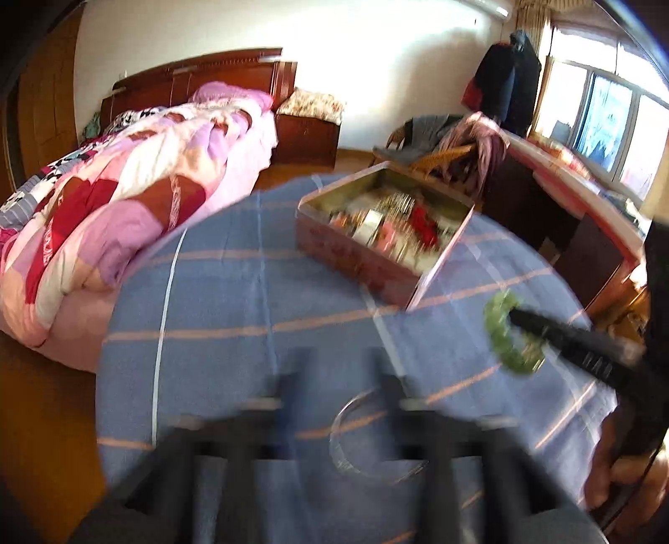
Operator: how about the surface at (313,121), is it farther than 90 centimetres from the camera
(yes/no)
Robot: Yes.
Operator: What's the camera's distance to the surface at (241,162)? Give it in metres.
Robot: 0.965 metres.
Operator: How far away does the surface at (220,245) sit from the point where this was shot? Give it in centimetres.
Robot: 24.7 centimetres.
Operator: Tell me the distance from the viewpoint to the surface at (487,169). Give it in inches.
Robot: 36.9 inches.
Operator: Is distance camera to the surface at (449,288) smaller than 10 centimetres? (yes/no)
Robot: No.
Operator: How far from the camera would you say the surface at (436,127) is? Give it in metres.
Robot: 1.181 metres.
